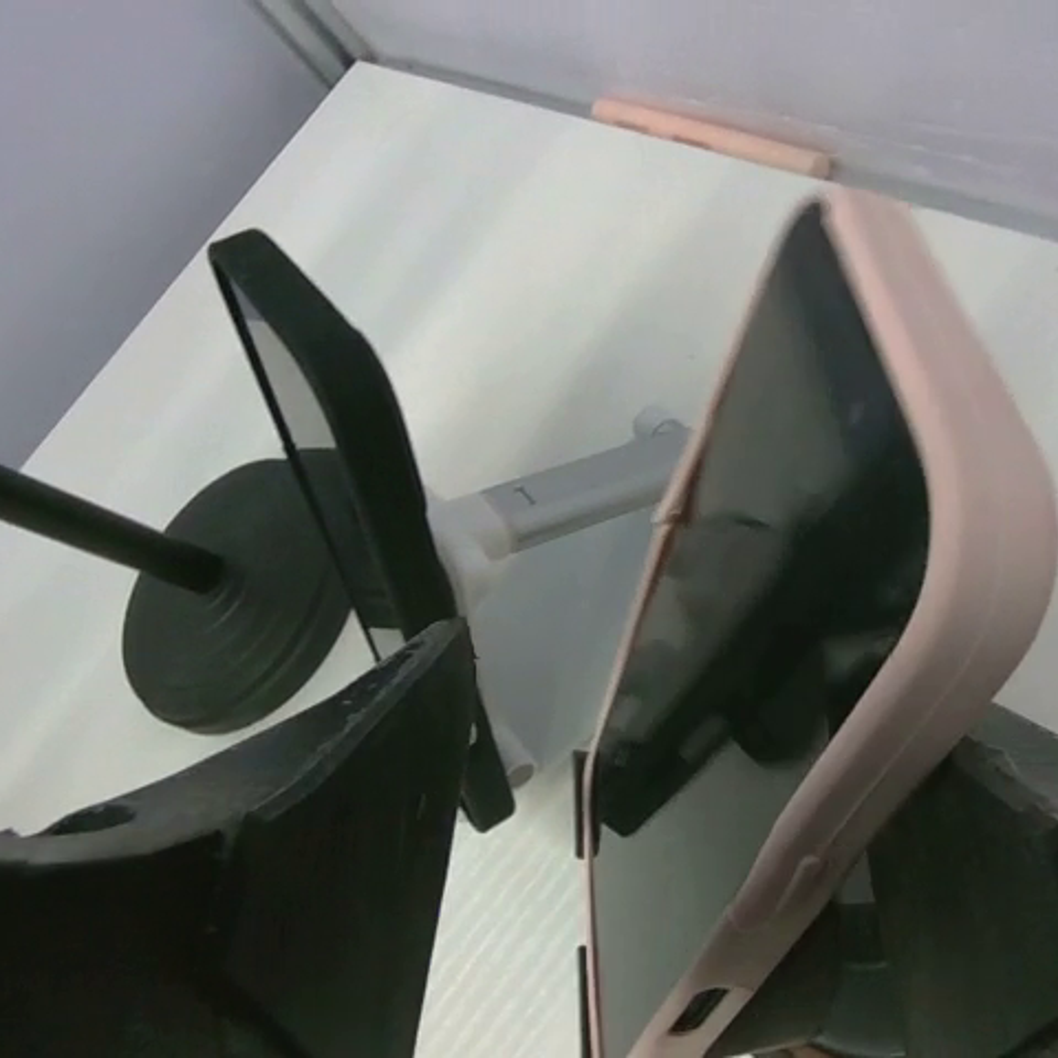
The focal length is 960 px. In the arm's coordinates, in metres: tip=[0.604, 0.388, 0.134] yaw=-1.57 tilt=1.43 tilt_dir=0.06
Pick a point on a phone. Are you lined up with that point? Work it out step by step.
Phone: at (854, 541)
Spot straight below the gripper: (675, 658)
Gap right in the picture ≈ 0.040 m
Gap up in the picture ≈ -0.012 m (as if seen from straight overhead; perspective puts the point's pixel above the landing spot)
Picture right, in the arm's axes = (cos(yaw), sin(yaw)) = (cos(-1.57), sin(-1.57)) = (0.001, -1.000)
Picture up, in the arm's axes = (-sin(yaw), cos(yaw)) = (1.000, 0.001)
Move = gap right × picture right + gap up × picture up = 0.040 × (0.001, -1.000) + (-0.012) × (1.000, 0.001) = (-0.012, -0.040) m
New position = tip + move = (0.604, 0.388) + (-0.012, -0.040) = (0.592, 0.348) m
Distance to move = √((-0.012)² + (-0.040)²) = 0.042 m
Lined up (within 0.02 m)? 0.042 ≥ 0.02, so no
